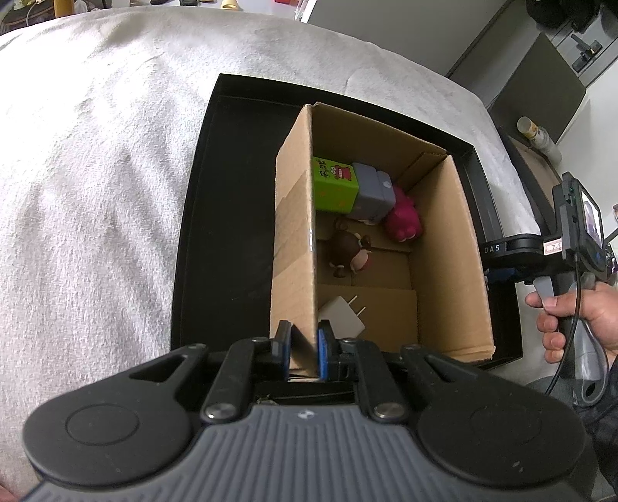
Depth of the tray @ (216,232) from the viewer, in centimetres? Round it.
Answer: 22
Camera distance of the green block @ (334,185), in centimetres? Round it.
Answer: 20
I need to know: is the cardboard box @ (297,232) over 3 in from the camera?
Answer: yes
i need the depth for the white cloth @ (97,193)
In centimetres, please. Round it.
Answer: 19
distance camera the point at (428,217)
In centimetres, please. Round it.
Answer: 23
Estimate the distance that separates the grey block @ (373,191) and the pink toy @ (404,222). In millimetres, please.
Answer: 45
